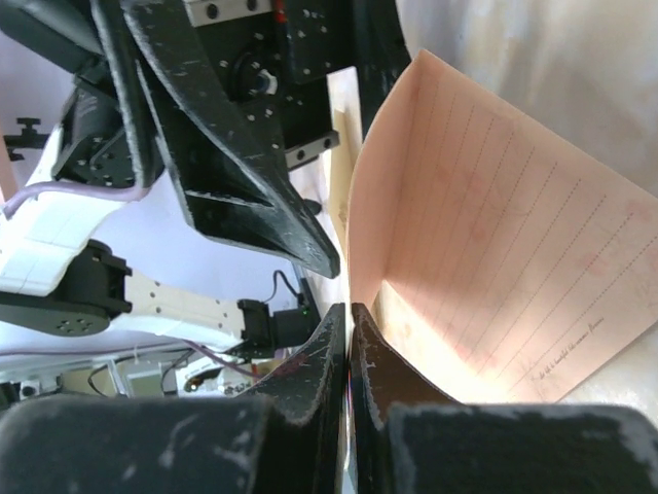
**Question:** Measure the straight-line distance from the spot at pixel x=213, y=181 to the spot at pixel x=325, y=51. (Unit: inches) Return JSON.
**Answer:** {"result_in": 3.6}

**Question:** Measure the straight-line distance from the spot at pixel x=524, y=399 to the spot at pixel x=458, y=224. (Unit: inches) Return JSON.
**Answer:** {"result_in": 3.4}

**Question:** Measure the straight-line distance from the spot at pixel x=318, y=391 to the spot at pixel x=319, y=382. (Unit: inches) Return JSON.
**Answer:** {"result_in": 0.2}

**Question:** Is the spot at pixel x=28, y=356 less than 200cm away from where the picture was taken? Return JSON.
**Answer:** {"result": true}

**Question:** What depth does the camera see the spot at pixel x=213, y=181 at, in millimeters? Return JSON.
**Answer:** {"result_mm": 205}

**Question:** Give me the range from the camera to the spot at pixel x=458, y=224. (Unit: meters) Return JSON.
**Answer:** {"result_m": 0.216}

